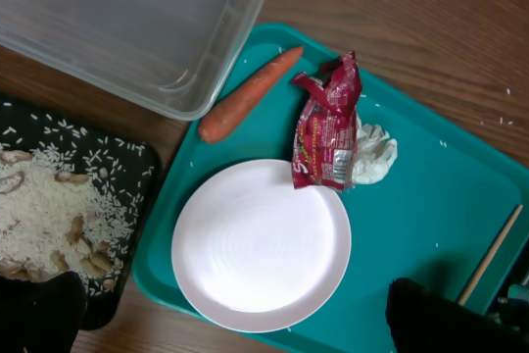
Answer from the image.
[request] how far ahead of the gripper tips is the plate at <260, 244> along its axis
(Unit: centimetres) Answer in a sentence.
[reply] Projected onto the approach axis, the distance from the fingertips to the plate at <260, 244> comes to 20.1 cm.
[request] How far left or right of the fingertips is the black tray at <143, 161>, in centimetres? Answer in a sentence.
[reply] Measured sideways from the fingers, the position of the black tray at <143, 161> is 9.1 cm left.
[request] Does the plate at <260, 244> sit on the left-hand side of the gripper in this picture?
[reply] No.
